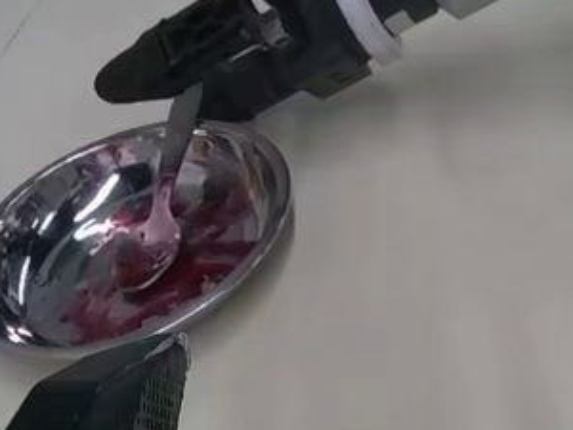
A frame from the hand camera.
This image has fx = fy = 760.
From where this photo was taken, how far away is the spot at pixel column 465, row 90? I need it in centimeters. 36.5 cm
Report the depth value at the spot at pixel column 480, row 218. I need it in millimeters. 297 mm
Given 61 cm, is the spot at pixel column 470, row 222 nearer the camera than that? yes
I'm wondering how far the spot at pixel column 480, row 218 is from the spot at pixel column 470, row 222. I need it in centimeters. 0.4 cm
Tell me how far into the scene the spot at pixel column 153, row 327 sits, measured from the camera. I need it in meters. 0.278 m
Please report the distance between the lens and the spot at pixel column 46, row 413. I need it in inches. 2.8 in
